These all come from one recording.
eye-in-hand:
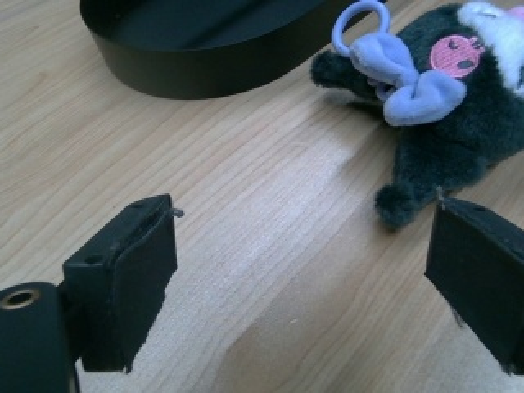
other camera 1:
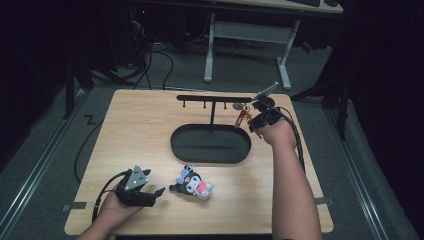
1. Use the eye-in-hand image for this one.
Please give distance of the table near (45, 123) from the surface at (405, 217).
7.8 inches
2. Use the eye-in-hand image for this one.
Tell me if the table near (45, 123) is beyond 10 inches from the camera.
nope
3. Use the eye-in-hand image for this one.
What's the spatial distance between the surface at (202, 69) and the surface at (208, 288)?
4.5 inches
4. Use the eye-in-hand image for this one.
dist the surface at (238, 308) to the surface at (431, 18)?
5.5 inches
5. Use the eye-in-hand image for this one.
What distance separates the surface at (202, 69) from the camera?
7.4 inches
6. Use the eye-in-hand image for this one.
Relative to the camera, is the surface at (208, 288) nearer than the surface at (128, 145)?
yep
